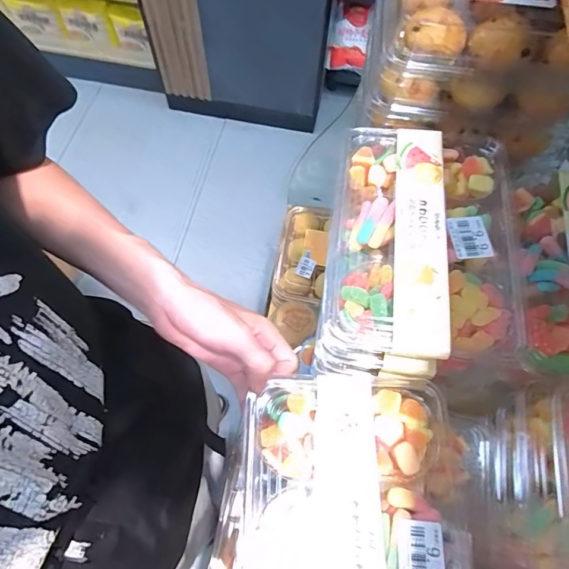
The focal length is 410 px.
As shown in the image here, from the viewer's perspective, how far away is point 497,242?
1.094 feet

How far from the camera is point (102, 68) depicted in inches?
67.40

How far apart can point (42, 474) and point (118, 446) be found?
0.07 meters

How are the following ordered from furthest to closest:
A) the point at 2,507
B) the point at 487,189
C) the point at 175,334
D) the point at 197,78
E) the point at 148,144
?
the point at 148,144, the point at 197,78, the point at 487,189, the point at 175,334, the point at 2,507

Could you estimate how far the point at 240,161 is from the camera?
1.76 meters

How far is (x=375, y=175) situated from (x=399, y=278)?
11.7 centimetres

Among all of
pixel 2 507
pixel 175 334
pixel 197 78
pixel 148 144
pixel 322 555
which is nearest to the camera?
pixel 2 507

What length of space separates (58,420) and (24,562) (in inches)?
3.21

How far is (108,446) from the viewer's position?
1.008 feet

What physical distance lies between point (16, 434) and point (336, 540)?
21.0 centimetres

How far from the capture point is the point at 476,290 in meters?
0.32

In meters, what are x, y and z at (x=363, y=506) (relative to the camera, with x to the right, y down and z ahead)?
(0.053, 0.149, 0.273)

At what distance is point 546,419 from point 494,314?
3.45 inches

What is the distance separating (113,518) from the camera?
0.32m

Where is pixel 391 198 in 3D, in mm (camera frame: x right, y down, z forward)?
(93, -74, 352)

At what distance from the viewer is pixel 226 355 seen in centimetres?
33.8

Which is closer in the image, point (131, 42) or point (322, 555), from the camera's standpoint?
point (322, 555)

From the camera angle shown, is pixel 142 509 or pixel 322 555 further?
pixel 142 509

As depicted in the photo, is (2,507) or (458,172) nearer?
(2,507)

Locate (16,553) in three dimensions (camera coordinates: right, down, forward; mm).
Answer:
(-160, 161, 244)

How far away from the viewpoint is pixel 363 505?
0.27 metres

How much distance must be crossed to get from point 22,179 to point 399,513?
389mm

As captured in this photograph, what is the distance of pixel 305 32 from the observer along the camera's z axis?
1.50 m
